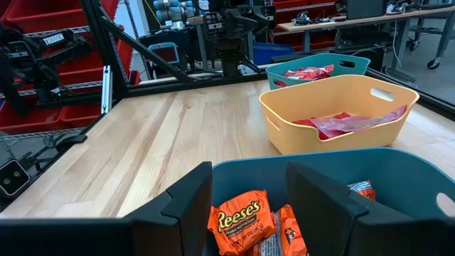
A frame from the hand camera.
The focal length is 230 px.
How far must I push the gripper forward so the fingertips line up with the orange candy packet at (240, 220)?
Approximately 7.1 centimeters.
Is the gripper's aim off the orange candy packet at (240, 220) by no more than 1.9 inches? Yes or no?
no
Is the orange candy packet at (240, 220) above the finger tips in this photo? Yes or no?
No.
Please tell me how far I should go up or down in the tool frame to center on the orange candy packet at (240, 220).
Down by 9.6 centimeters.
